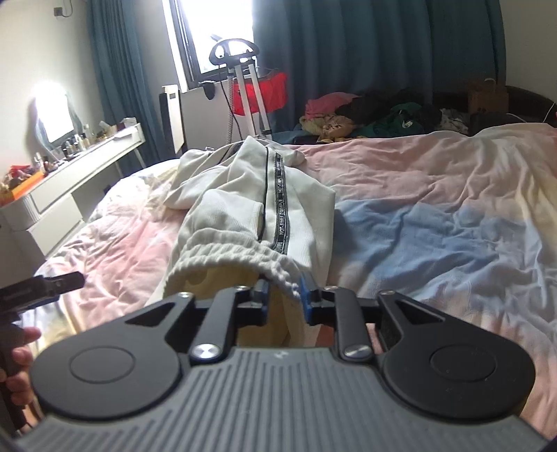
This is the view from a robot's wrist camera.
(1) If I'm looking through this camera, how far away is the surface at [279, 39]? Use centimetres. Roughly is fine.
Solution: 133
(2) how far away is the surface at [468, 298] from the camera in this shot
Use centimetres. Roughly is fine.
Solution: 24
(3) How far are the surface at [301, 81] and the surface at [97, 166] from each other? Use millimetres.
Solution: 1388
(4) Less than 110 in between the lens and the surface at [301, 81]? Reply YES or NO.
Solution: YES
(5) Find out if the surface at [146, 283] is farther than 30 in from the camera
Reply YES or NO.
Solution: NO
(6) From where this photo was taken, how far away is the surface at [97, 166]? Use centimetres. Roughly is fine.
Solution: 129
